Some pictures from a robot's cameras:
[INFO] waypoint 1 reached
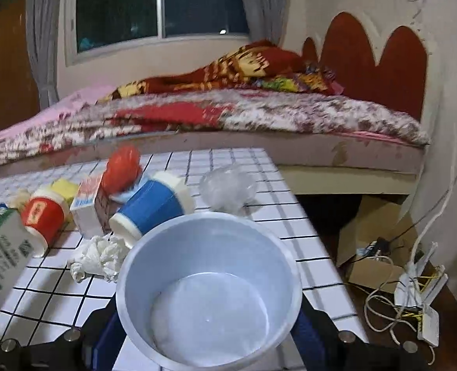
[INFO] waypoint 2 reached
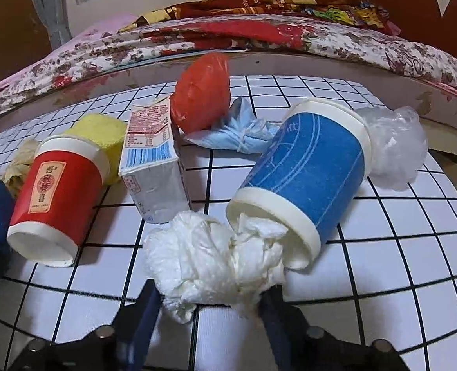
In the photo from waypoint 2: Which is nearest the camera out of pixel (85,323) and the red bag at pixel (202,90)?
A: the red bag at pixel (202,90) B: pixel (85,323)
B
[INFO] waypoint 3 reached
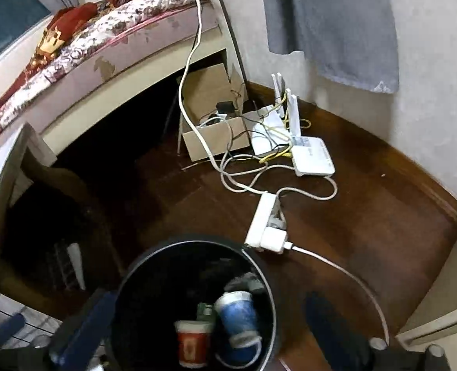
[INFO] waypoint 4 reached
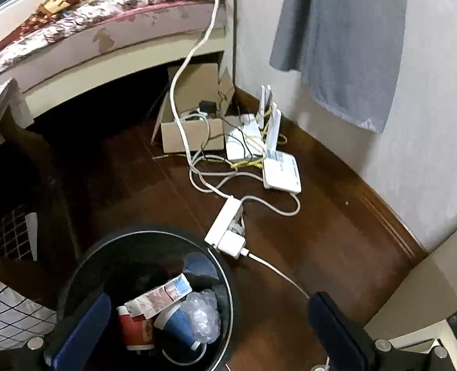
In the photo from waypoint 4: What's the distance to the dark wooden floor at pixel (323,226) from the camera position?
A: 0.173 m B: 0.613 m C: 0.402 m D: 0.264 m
B
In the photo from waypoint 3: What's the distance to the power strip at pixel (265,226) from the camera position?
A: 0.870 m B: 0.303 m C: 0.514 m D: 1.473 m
C
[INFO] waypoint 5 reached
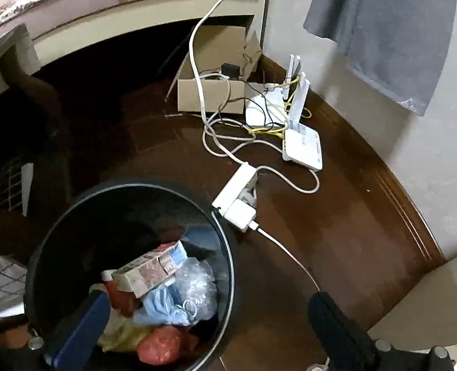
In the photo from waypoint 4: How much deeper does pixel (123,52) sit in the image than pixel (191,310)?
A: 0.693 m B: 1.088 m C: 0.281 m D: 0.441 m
C
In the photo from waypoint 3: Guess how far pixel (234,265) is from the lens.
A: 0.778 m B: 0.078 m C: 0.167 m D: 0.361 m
D
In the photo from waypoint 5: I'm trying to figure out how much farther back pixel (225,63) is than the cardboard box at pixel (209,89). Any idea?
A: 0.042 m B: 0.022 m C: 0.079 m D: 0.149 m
D
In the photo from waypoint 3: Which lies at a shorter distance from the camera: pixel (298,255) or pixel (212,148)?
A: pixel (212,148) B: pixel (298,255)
B
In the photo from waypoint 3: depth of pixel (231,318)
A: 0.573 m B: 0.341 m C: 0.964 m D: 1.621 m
B
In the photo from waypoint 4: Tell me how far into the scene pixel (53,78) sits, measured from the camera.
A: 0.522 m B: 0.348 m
A
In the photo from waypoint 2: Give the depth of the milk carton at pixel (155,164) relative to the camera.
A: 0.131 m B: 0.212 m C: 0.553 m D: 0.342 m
A
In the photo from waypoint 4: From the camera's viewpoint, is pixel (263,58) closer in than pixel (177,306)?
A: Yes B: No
B
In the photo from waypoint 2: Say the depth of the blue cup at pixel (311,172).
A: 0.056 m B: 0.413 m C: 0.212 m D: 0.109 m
D
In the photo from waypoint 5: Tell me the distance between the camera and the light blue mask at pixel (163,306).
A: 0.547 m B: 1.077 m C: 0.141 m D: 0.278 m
D
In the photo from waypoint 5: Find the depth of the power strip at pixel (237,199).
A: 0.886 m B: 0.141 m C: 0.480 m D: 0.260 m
C
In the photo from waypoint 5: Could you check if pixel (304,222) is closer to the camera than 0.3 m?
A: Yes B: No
B
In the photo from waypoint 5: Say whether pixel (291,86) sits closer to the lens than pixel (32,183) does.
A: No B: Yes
A
